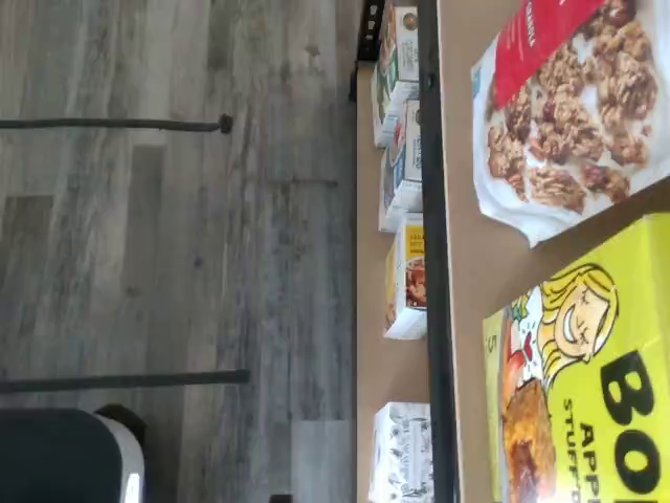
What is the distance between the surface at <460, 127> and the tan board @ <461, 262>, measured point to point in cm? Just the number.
8.4
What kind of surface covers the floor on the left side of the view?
Grey wood-look planks
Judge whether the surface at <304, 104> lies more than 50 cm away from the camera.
Yes
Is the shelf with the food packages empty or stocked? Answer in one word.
Stocked
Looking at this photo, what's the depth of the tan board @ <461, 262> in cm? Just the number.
34.8
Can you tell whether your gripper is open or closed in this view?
No, too little of the gripper is visible to tell.
